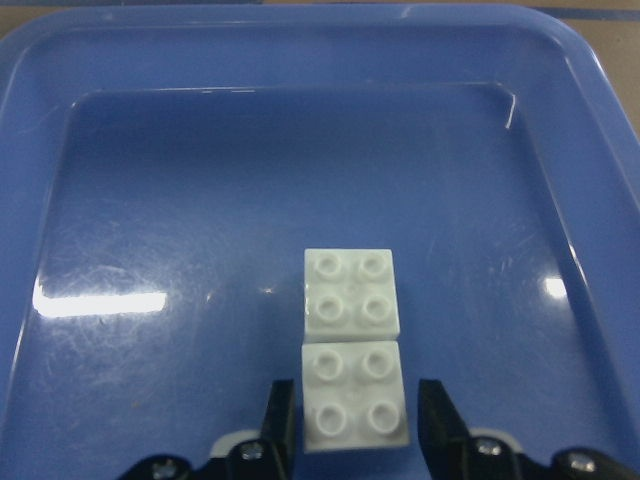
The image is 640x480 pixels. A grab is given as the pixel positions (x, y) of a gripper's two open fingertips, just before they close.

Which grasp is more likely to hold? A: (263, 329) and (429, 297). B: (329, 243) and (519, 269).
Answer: A

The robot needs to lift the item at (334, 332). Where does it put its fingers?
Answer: [[269, 352], [423, 351]]

